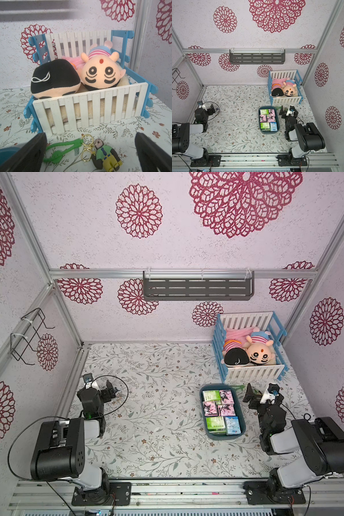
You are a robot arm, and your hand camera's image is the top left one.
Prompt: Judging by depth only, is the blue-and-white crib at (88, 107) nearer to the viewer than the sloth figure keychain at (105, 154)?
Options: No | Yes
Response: No

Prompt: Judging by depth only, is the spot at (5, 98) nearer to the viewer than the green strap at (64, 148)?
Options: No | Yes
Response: No

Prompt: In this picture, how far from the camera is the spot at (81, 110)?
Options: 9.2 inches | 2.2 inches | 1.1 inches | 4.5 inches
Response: 9.2 inches

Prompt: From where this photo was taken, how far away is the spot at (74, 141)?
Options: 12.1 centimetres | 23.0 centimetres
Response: 23.0 centimetres

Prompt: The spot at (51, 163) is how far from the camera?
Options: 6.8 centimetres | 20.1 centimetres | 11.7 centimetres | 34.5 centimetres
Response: 20.1 centimetres

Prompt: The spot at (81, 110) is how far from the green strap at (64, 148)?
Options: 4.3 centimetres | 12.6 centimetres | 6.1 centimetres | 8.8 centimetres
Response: 8.8 centimetres

